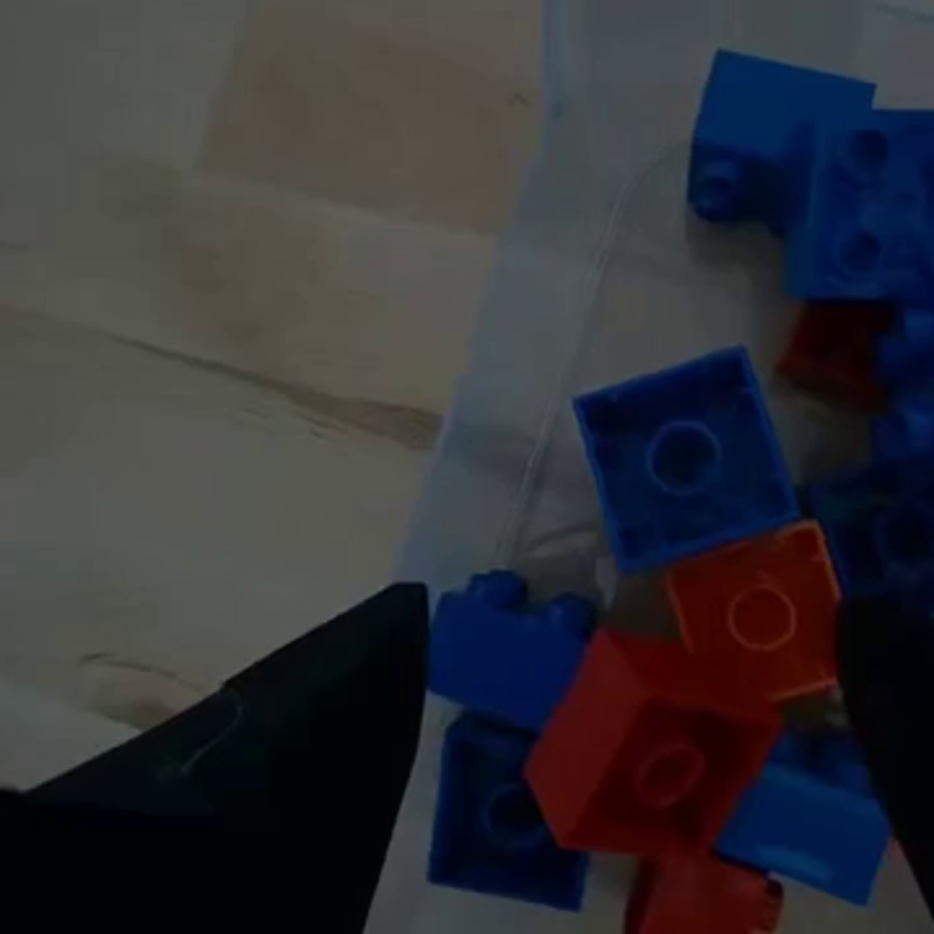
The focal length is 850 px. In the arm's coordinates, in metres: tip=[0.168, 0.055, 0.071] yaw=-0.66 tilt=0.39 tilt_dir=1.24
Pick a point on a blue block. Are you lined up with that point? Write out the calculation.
Blue block: at (678, 429)
Where the gripper would land: (650, 583)
Offset right in the image ≈ 0.004 m
Offset up in the image ≈ 0.027 m
Image right, in the arm's axes = (cos(yaw), sin(yaw)) = (cos(-0.66), sin(-0.66)) = (0.790, -0.613)
Image up, in the arm's axes = (-sin(yaw), cos(yaw)) = (0.613, 0.790)
Move = offset right × image right + offset up × image up = 0.004 × (0.790, -0.613) + 0.027 × (0.613, 0.790) = (0.020, 0.019) m
New position = tip + move = (0.168, 0.055) + (0.020, 0.019) = (0.188, 0.074) m
Distance to move = √(0.020² + 0.019²) = 0.028 m
Lined up (within 0.02 m)? 0.028 ≥ 0.02, so no
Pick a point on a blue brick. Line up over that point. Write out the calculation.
Blue brick: at (507, 647)
Where the gripper would land: (650, 583)
Offset right in the image ≈ -0.027 m
Offset up in the image ≈ -0.014 m
Image right, in the arm's axes = (cos(yaw), sin(yaw)) = (cos(-0.66), sin(-0.66)) = (0.790, -0.613)
Image up, in the arm's axes = (-sin(yaw), cos(yaw)) = (0.613, 0.790)
Move = offset right × image right + offset up × image up = -0.027 × (0.790, -0.613) + (-0.014) × (0.613, 0.790) = (-0.030, 0.005) m
New position = tip + move = (0.168, 0.055) + (-0.030, 0.005) = (0.138, 0.060) m
Distance to move = √((-0.030)² + 0.005²) = 0.030 m
Lined up already (within 0.02 m)? 0.030 ≥ 0.02, so no
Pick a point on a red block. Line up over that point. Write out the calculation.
Red block: at (649, 753)
Where the gripper would land: (650, 583)
Offset right in the image ≈ 0.000 m
Offset up in the image ≈ -0.026 m
Image right, in the arm's axes = (cos(yaw), sin(yaw)) = (cos(-0.66), sin(-0.66)) = (0.790, -0.613)
Image up, in the arm's axes = (-sin(yaw), cos(yaw)) = (0.613, 0.790)
Move = offset right × image right + offset up × image up = 0.000 × (0.790, -0.613) + (-0.026) × (0.613, 0.790) = (-0.016, -0.021) m
New position = tip + move = (0.168, 0.055) + (-0.016, -0.021) = (0.152, 0.034) m
Distance to move = √((-0.016)² + (-0.021)²) = 0.026 m
Lined up already (within 0.02 m)? 0.026 ≥ 0.02, so no
